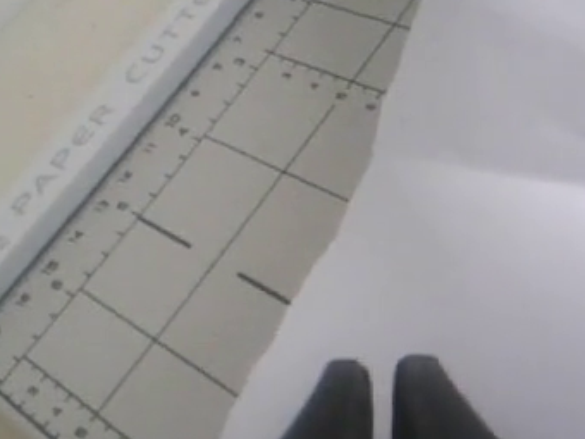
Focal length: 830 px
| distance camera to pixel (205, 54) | 24.6 centimetres |
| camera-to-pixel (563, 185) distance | 17.3 centimetres |
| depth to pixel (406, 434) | 9.3 centimetres |
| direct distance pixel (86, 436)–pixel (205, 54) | 11.3 centimetres |
